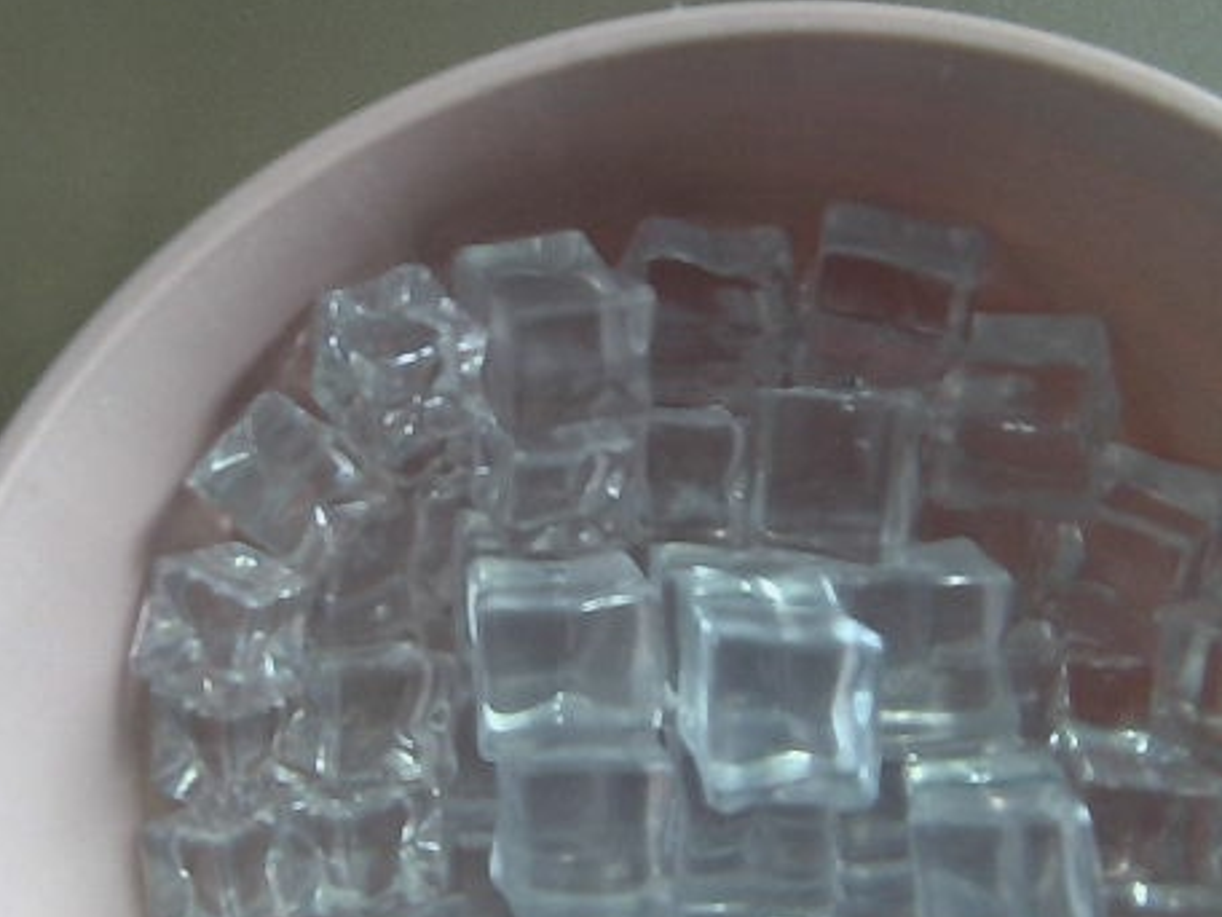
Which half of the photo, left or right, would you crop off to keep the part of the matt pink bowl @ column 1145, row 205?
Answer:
left
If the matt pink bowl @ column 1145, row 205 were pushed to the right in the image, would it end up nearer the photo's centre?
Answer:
no
